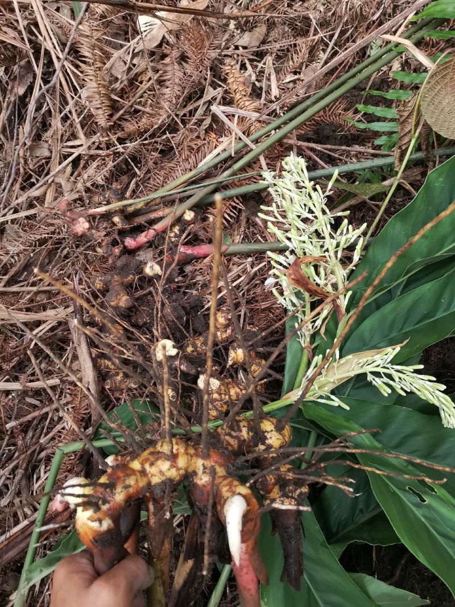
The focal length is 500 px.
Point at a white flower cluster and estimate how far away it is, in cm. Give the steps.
Pixel: (308, 238)
Edges: (293, 156), (321, 326)
Size in the image = √((321 − 293)² + (326 − 156)²) = 172 px
Actual size ≈ 20.3 cm
Distance = focal length × actual size / size in the image = 500 × 20.3 / 172 = 59.0 cm
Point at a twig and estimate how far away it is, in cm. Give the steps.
Pixel: (212, 322)
Edges: (203, 455), (219, 198)
Size in the image = √((219 − 203)² + (455 − 198)²) = 257 px
Actual size ≈ 19.3 cm
Distance = focal length × actual size / size in the image = 500 × 19.3 / 257 = 37.5 cm
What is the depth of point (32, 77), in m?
0.802
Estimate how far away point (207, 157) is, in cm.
75.3
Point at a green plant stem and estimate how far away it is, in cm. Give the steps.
Pixel: (302, 106)
Edges: (116, 206), (443, 19)
Size in the image = √((443 − 116)² + (206 − 19)²) = 377 px
Actual size ≈ 52.5 cm
Distance = focal length × actual size / size in the image = 500 × 52.5 / 377 = 69.6 cm
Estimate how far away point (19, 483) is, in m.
0.735
